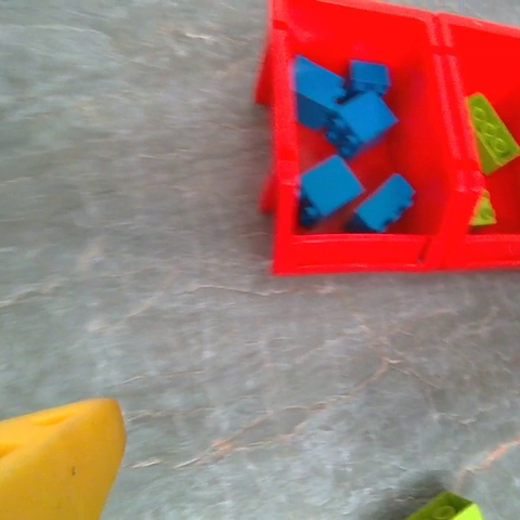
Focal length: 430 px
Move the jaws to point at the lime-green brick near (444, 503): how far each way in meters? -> 0.081 right and 0.197 down
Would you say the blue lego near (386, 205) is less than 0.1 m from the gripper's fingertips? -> no
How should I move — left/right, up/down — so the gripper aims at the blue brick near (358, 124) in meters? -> 0.023 right and 0.027 up
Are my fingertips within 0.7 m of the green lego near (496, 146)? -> yes
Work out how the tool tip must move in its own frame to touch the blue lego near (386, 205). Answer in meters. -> 0.042 right, 0.023 down and 0.218 forward
